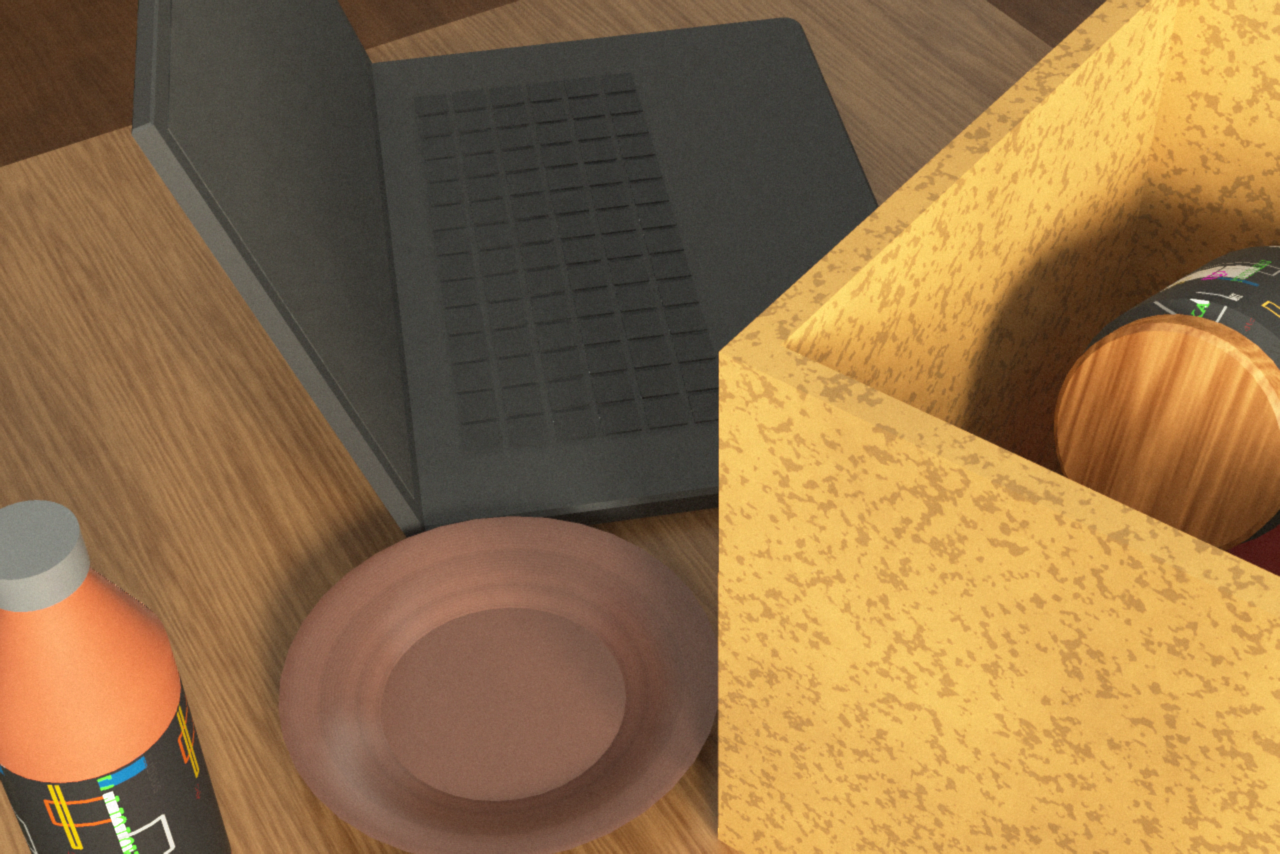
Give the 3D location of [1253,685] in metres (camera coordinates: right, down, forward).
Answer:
(0.144, 0.061, 0.453)

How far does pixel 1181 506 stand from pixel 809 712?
5.02 inches

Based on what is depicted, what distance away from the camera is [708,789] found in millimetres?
672

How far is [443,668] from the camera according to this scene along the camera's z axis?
71.0 centimetres

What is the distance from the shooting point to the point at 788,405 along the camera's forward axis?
501 mm

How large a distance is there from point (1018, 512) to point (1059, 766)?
0.087 m

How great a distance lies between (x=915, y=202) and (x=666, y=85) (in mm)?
441

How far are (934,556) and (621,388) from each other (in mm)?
323

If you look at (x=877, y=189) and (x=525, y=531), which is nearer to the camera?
(x=525, y=531)

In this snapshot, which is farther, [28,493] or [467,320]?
[467,320]

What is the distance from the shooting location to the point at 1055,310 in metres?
0.680

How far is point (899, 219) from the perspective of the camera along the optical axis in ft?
1.793

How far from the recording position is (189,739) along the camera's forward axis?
1.918 ft

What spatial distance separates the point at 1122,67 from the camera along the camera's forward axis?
633 millimetres

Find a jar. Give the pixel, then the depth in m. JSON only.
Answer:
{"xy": [1185, 403], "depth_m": 0.568}

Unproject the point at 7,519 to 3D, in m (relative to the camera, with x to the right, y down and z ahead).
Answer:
(-0.175, 0.026, 0.532)

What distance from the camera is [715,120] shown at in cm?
95.0
